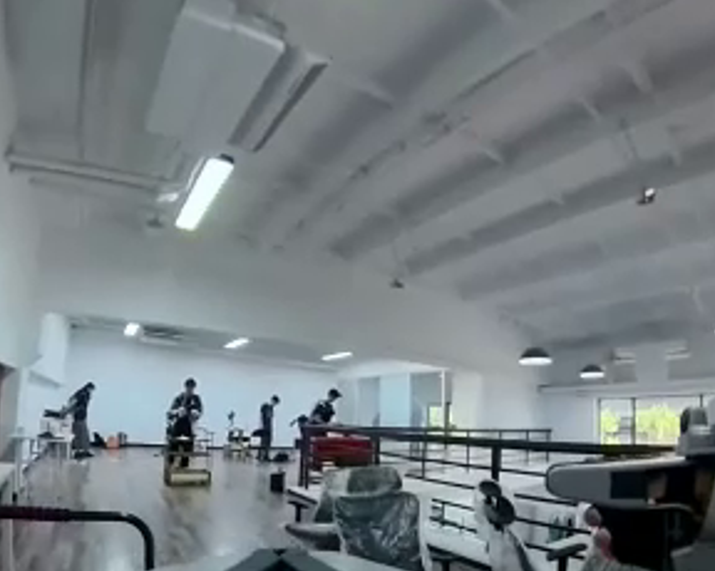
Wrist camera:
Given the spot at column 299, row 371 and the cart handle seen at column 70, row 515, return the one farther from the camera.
My answer is the spot at column 299, row 371.
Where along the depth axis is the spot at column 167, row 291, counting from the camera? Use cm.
It's about 396.1cm away.
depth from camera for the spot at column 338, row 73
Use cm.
Maybe 263.0cm.
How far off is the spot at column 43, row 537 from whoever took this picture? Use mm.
1726mm or so.
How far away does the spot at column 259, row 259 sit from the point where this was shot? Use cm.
Depth: 480.5cm.
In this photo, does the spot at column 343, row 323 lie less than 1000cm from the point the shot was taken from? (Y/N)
Y
